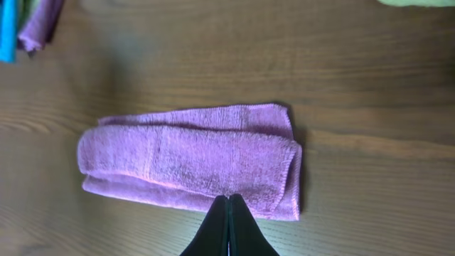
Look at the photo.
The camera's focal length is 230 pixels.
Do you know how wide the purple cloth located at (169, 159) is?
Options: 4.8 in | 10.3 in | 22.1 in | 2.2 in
4.8 in

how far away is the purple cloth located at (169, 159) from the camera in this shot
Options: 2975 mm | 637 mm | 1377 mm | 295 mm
295 mm

